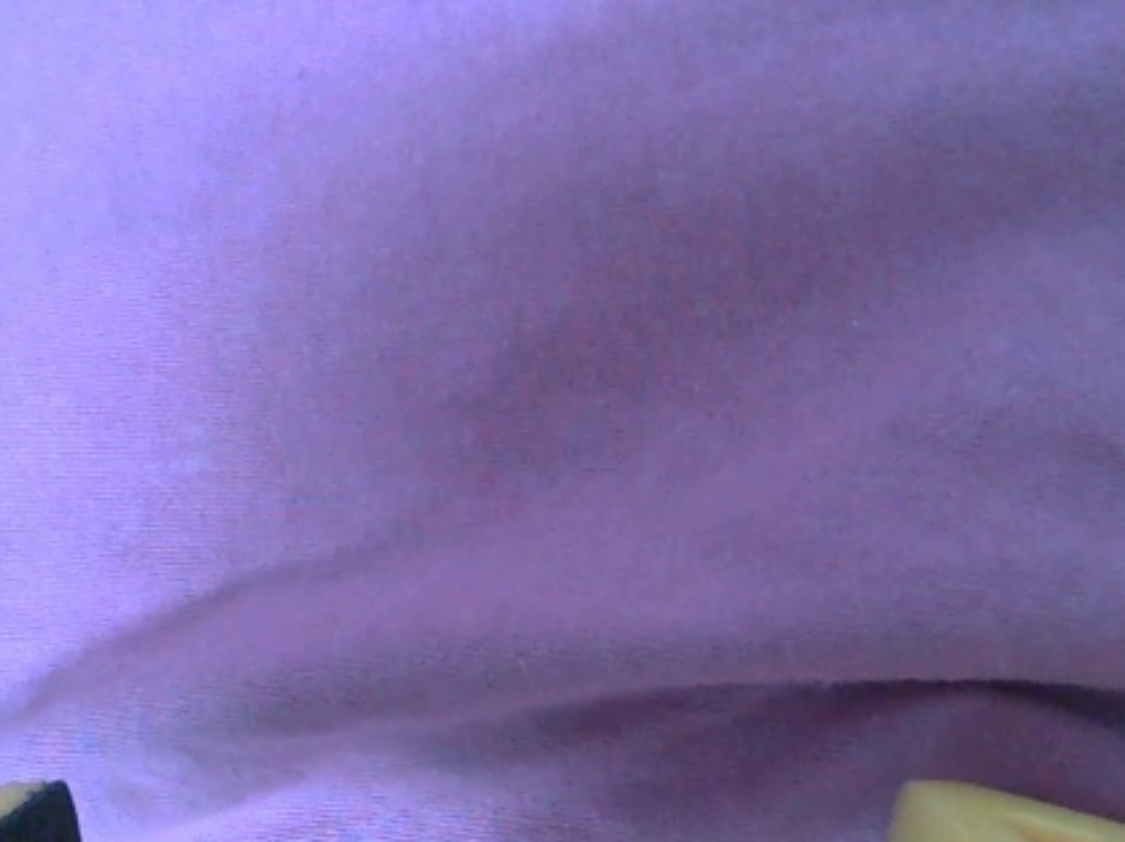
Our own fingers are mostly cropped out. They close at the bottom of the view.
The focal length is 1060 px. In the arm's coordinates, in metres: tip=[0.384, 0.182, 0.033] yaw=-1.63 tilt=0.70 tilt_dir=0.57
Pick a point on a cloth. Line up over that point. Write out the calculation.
Cloth: pixel (472, 345)
Where the gripper would land: (575, 783)
Error right in the image ≈ -0.011 m
Error up in the image ≈ 0.048 m
Image right, in the arm's axes = (cos(yaw), sin(yaw)) = (cos(-1.63), sin(-1.63)) = (-0.059, -0.998)
Image up, in the arm's axes = (-sin(yaw), cos(yaw)) = (0.998, -0.059)
Move = error right × image right + error up × image up = -0.011 × (-0.059, -0.998) + 0.048 × (0.998, -0.059) = (0.049, 0.008) m
Target = tip + move = (0.384, 0.182) + (0.049, 0.008) = (0.433, 0.190) m
Length of the move = √(0.049² + 0.008²) = 0.050 m
Lined up to begin with (within 0.02 m)? 0.050 ≥ 0.02, so no
